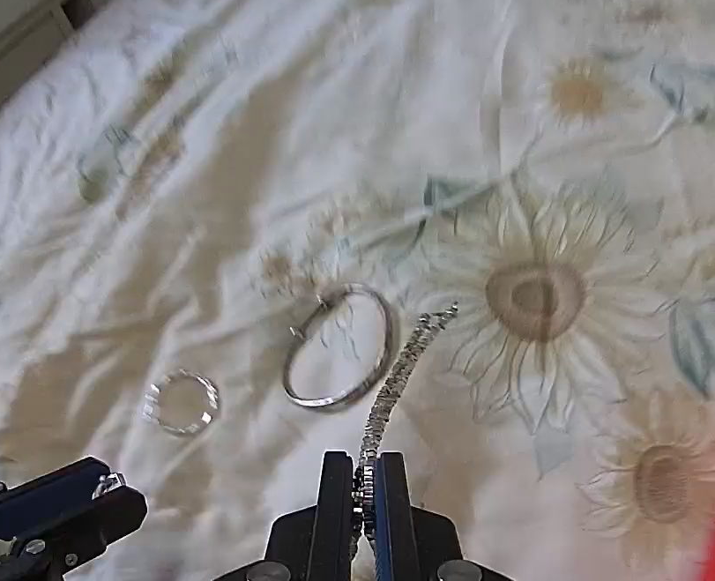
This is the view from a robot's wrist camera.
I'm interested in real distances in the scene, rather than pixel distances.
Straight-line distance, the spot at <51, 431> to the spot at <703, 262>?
I'd say 386 mm.
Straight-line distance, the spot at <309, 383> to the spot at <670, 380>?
I'd say 176 mm.
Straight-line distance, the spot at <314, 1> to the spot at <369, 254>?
I'd say 492 mm.
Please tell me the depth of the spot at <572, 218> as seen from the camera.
The camera is 282 mm from the spot at <572, 218>.
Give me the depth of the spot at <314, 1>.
Around 639 mm.
